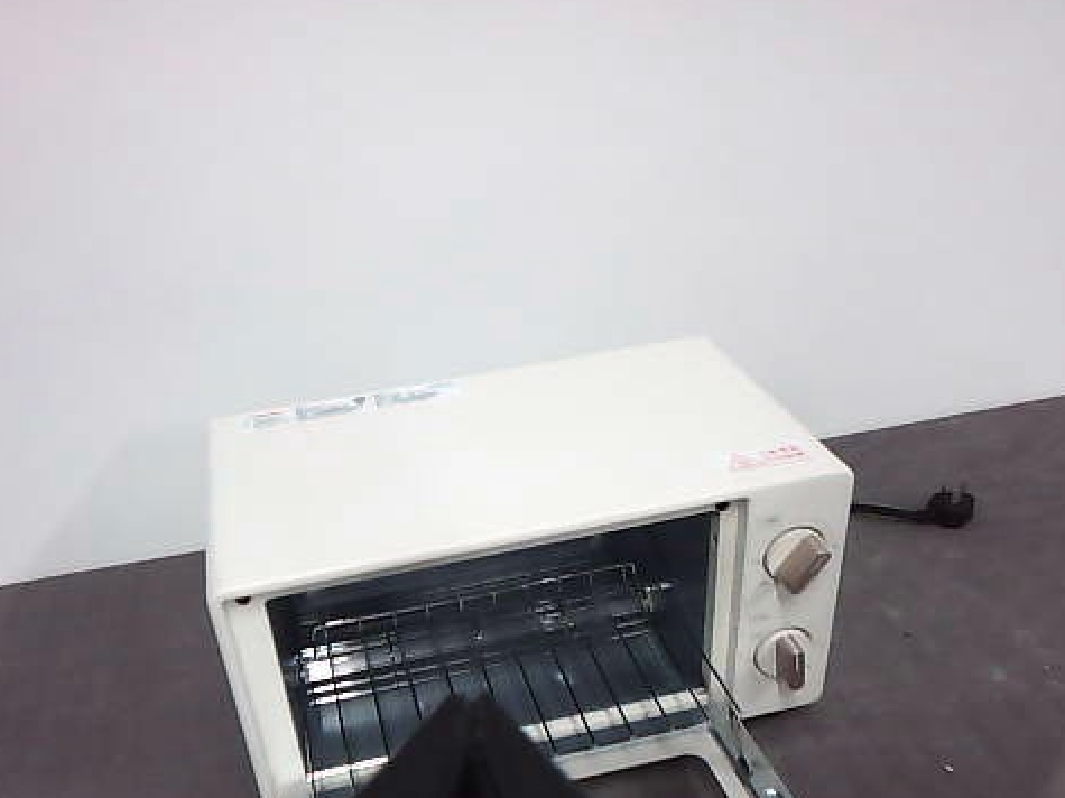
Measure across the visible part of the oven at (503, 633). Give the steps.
True size ≈ 36.8 cm
Opposite edges: (217, 640), (833, 627)
Size in pixels = √((833 - 217)² + (640 - 627)²) = 616 px
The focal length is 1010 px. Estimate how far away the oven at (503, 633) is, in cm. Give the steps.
Distance = focal length · true size / size in pixels = 1010 · 36.8 / 616 = 60.3 cm
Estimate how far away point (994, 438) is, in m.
0.978
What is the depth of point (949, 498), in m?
0.869
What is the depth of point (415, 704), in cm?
68.5
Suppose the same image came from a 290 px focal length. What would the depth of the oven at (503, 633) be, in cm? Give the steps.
Distance = focal length · true size / size in pixels = 290 · 36.8 / 616 = 17.3 cm
